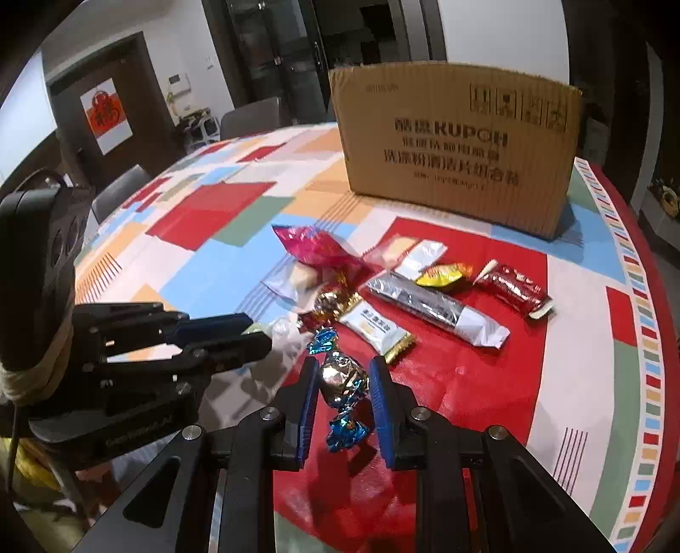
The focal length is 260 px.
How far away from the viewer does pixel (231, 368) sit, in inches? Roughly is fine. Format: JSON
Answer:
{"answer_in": 5}
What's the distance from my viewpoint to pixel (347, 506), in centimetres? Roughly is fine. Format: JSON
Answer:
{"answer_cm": 11}
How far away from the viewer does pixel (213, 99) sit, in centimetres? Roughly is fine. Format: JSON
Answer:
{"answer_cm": 152}
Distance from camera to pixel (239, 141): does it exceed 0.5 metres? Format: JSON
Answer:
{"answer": true}
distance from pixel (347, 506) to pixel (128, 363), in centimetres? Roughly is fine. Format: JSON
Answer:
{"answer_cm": 13}
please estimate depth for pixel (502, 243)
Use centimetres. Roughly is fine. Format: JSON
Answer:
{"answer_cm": 21}
